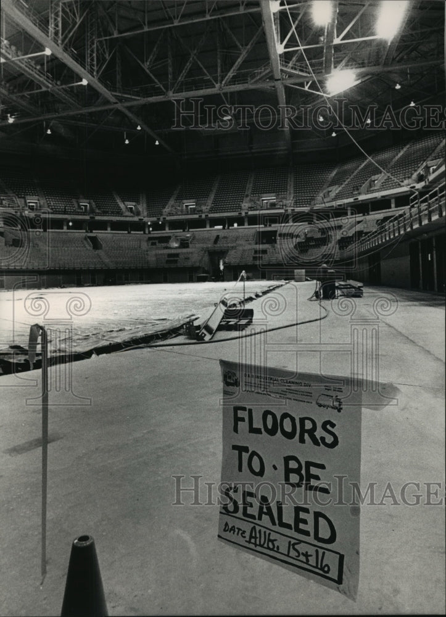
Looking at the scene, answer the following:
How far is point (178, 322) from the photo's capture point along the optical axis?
5637 mm

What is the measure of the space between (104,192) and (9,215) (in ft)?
33.4

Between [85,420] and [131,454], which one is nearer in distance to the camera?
[131,454]

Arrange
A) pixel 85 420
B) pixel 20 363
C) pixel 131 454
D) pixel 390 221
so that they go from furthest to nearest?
pixel 390 221 → pixel 20 363 → pixel 85 420 → pixel 131 454

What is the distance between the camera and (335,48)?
826 inches

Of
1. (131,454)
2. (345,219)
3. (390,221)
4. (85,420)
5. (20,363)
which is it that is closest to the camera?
(131,454)

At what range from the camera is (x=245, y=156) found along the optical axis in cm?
3562

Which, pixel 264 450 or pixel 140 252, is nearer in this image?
pixel 264 450

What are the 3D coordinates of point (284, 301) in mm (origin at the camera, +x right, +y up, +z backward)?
(1542, 177, -8617)

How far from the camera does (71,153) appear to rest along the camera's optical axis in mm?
33094

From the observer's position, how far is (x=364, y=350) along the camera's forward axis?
3.10 m

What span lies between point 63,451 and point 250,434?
4.24 ft

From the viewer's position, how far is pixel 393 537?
113 centimetres

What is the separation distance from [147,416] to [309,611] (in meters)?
1.54

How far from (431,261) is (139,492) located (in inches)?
60.8

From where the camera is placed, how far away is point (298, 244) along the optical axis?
30.7 metres

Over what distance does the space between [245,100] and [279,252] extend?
43.0ft

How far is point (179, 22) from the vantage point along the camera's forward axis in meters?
17.7

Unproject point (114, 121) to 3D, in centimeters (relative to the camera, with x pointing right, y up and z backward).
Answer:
(-978, 1686, -3105)

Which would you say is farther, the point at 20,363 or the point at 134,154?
the point at 134,154

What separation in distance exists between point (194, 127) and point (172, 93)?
8374 mm

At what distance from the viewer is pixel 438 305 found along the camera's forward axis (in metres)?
0.84

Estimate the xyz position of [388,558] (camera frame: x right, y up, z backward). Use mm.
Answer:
(508, -764, -1056)
